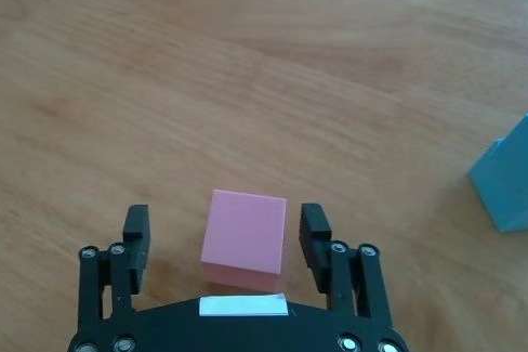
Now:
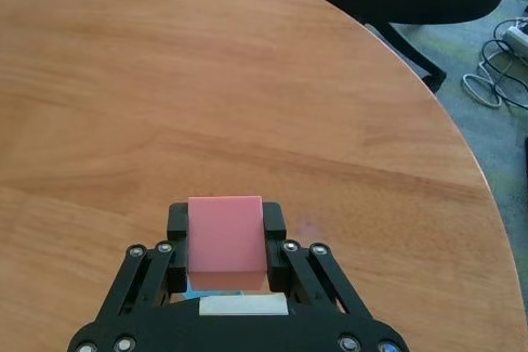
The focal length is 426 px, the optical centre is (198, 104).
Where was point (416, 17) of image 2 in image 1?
out of view
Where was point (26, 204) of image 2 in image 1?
[265, 65]
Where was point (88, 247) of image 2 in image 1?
[345, 119]
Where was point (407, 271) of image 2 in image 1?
out of view
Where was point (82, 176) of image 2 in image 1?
[329, 45]
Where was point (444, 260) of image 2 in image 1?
out of view
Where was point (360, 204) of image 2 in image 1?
out of view
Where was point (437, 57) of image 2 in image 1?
out of view
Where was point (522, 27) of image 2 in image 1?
out of view
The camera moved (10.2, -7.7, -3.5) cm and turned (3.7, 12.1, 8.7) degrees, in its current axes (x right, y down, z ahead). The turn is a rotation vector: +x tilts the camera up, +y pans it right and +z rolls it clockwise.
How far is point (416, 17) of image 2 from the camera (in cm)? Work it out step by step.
Match in image 1: out of view, so can't triangulate
Depth by eye ≈ 97.4 cm
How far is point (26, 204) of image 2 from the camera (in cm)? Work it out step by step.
Match in image 1: (265, 65)
Lens distortion: small
With the camera's turn undone = (265, 65) rotated by (-3.7, -12.1, -8.7) degrees = (170, 90)
Disparity in x = 170 − 26 = 144 px
Pixels from centre = 170 − 198 = -28 px
Depth = (focal length × move right − pixels from centre × move ahead) / disparity = (426 × 10.2 − (-28) × (-3.5)) / 144 = (4345.2 − 98) / 144 = 4247.2 / 144 = 29.5 cm
